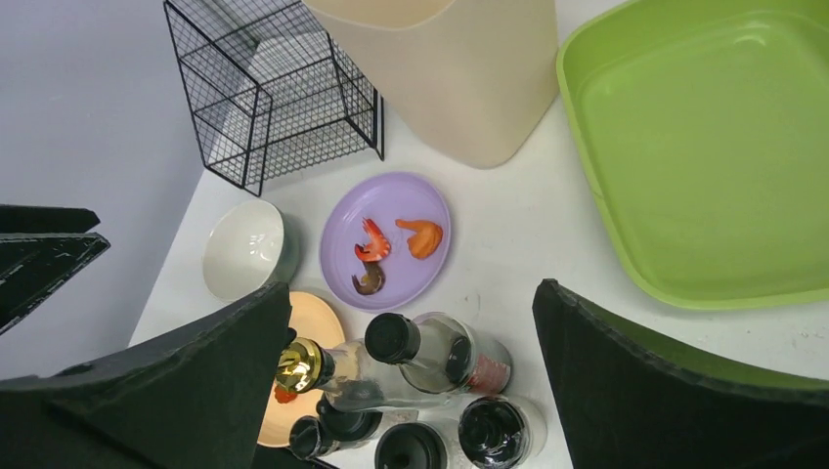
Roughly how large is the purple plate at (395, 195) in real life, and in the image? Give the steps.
Actual size ≈ 19.5 cm
Edge pixels: (350, 305), (421, 178)
Size in the image = √((421 − 350)² + (305 − 178)²) = 145 px
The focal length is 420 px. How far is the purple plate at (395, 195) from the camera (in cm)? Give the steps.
Depth = focal length × actual size / size in the image = 420 × 19.5 / 145 = 56.5 cm
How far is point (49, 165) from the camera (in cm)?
66.2
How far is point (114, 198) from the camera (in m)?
0.74
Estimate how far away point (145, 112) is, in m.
0.77
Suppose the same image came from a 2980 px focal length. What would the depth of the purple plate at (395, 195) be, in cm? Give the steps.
Depth = focal length × actual size / size in the image = 2980 × 19.5 / 145 = 400.8 cm
